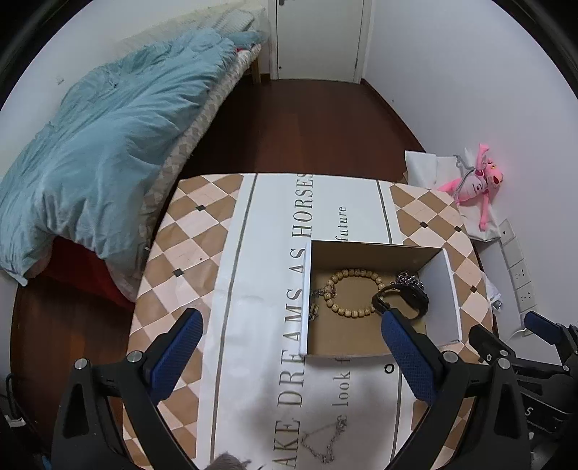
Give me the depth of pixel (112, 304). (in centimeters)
Looks like 66.7 cm.
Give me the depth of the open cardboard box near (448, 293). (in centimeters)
Looks like 20.9 cm.
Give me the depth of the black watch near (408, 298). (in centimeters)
Looks like 25.9 cm.
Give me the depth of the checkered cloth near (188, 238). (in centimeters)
Looks like 31.8 cm.
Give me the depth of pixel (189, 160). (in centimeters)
Looks like 109.9 cm.
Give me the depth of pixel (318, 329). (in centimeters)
Looks like 25.3 cm.
